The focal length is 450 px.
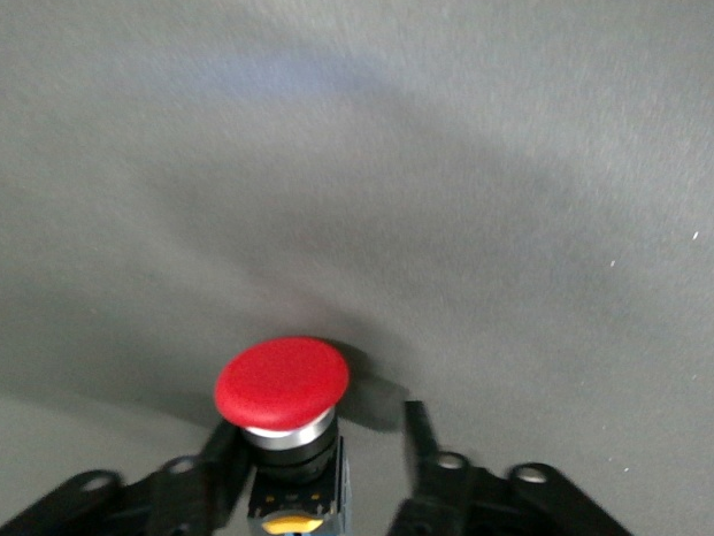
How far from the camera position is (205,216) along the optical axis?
0.129 m

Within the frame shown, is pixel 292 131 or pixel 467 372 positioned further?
pixel 467 372

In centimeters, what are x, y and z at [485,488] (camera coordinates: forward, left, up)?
(11.0, -3.2, -5.5)

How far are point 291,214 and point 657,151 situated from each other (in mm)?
104

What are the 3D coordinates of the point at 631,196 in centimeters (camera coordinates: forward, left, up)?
(12.8, -7.9, 2.1)

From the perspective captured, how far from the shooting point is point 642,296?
0.461 feet

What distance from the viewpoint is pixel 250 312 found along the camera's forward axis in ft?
0.462

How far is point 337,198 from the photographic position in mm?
127

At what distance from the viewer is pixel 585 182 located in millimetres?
126

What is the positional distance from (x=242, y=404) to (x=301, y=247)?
0.047 m

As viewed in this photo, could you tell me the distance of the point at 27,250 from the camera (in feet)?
0.436

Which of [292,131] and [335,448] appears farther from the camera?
[335,448]

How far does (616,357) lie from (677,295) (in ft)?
0.090

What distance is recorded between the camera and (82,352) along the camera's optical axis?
0.147 meters

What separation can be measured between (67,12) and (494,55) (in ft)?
0.348

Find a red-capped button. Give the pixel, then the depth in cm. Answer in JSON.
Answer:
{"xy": [283, 380], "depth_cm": 12.3}

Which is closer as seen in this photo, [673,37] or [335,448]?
[673,37]

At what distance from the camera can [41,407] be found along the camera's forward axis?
6.13 inches
